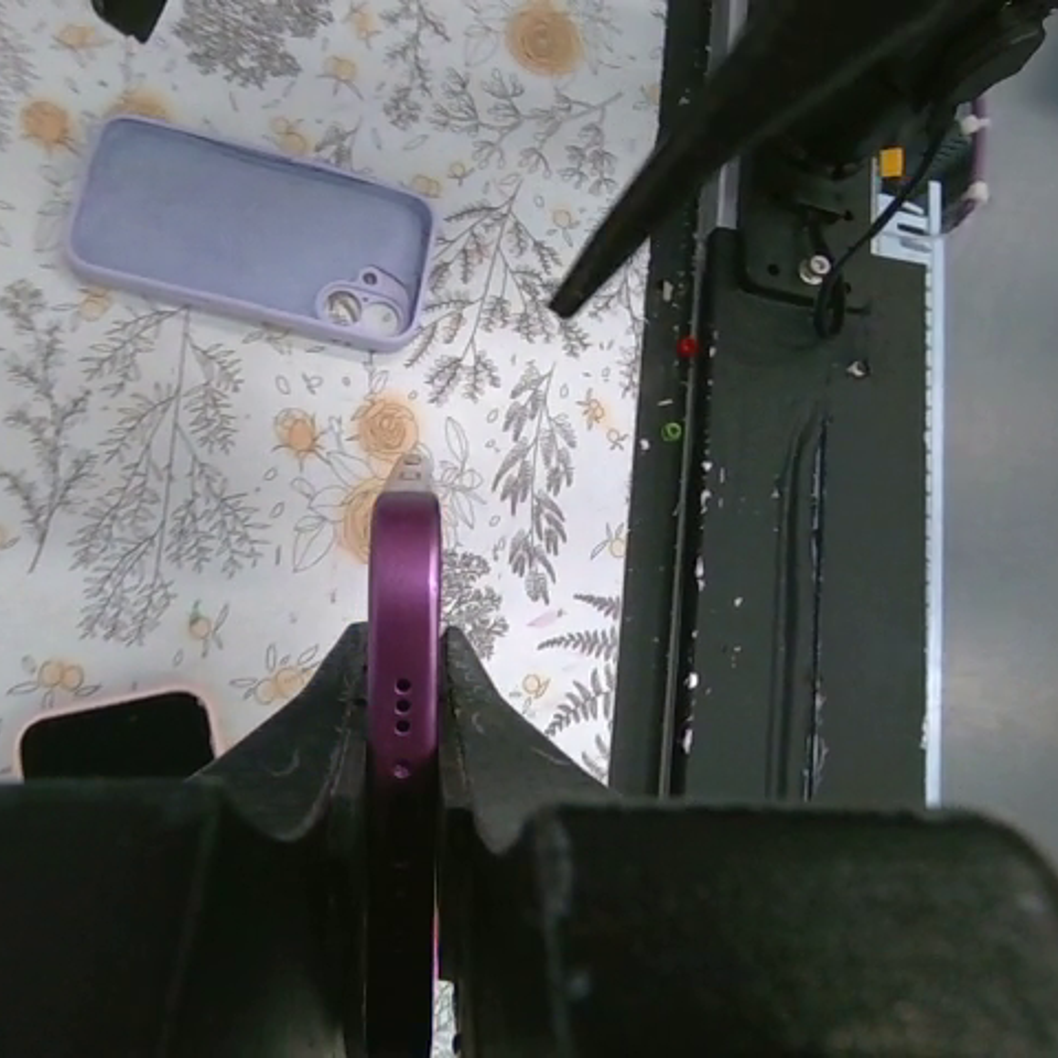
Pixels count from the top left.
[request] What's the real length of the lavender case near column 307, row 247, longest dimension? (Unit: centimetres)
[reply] 15.1 cm
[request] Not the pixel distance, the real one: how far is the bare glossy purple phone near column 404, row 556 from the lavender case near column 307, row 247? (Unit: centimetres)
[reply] 31.6 cm
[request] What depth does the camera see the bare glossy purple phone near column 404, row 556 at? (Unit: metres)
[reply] 0.094 m
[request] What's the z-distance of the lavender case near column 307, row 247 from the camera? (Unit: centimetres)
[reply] 37.8 cm
